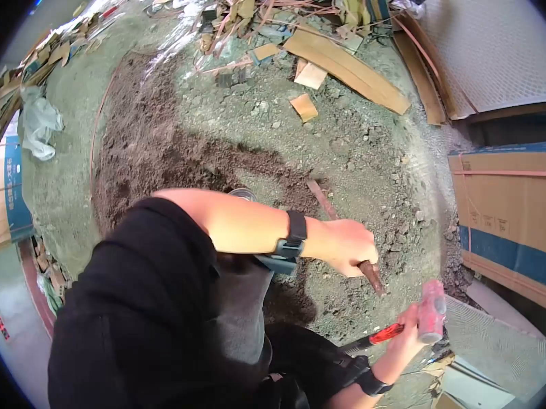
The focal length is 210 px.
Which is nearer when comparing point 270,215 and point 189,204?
point 189,204

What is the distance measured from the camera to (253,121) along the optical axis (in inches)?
20.73

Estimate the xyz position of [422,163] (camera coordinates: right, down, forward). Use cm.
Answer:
(45.4, -13.0, 51.2)

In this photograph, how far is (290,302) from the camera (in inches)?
23.87

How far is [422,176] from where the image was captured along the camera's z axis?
20.60 inches

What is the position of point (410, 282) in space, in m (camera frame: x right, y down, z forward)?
(0.481, 0.275, 0.581)

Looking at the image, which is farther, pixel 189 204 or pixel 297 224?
pixel 297 224

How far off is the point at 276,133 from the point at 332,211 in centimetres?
26.7

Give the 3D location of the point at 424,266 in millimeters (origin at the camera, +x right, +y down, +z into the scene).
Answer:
(524, 215, 567)

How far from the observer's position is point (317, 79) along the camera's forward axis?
464 millimetres

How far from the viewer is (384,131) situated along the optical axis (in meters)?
0.506

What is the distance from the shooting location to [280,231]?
254mm

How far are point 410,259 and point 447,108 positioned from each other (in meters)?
0.523

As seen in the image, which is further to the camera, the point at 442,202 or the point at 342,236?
the point at 442,202

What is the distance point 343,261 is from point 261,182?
337mm

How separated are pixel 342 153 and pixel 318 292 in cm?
42.9

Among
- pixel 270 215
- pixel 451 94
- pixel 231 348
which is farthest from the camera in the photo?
pixel 451 94

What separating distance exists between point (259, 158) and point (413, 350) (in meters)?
0.556

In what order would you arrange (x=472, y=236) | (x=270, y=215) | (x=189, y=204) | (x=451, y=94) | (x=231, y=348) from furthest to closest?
(x=472, y=236) → (x=451, y=94) → (x=270, y=215) → (x=189, y=204) → (x=231, y=348)

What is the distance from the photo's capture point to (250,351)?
0.501ft

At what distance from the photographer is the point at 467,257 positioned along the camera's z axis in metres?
0.478

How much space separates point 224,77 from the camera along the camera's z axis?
49.8 centimetres

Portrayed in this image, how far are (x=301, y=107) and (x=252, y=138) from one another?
15.6cm
